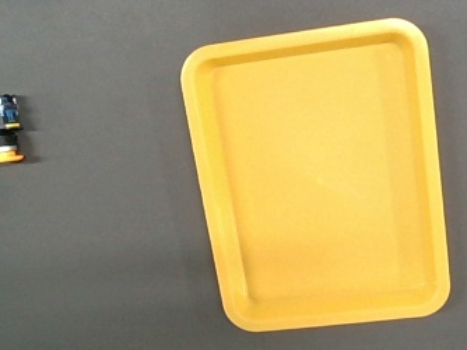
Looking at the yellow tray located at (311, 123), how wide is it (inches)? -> Somewhere near 10 in.
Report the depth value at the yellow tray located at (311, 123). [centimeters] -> About 61 cm from the camera.
